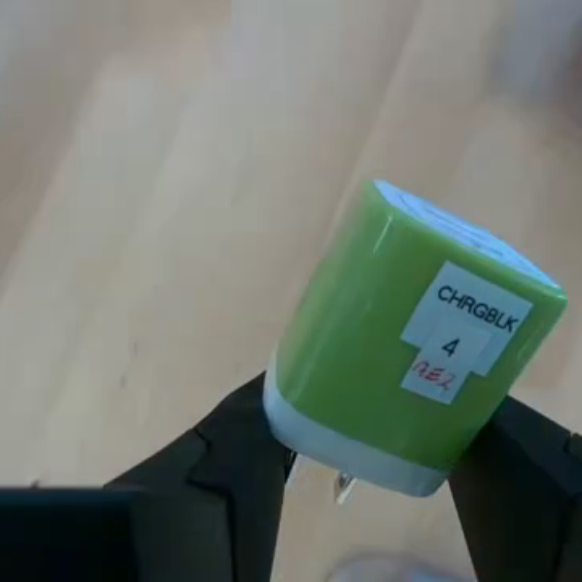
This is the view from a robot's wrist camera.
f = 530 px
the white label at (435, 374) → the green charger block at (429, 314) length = 0.009 metres
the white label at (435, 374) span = 0.012 metres
